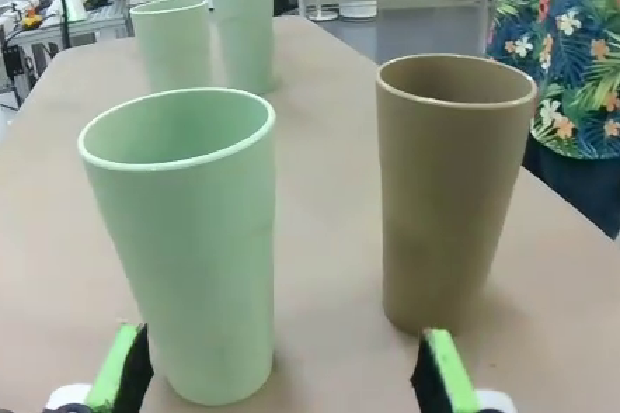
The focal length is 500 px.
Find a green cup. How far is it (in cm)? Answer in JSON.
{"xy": [187, 236], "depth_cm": 20.1}
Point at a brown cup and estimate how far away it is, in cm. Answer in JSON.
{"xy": [453, 187], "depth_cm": 23.6}
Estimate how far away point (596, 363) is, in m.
0.255
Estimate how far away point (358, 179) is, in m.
0.488
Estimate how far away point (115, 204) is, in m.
0.201
